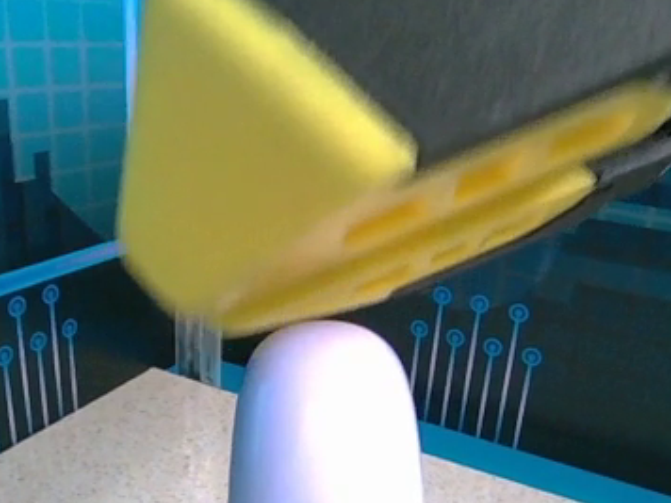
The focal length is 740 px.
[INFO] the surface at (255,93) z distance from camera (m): 0.070
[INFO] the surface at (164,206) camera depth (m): 0.082
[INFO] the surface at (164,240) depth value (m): 0.084
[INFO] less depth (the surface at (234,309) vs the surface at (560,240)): surface at (234,309)
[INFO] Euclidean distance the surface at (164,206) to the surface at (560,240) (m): 0.593
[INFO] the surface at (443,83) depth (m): 0.066
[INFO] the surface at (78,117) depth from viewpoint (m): 0.640
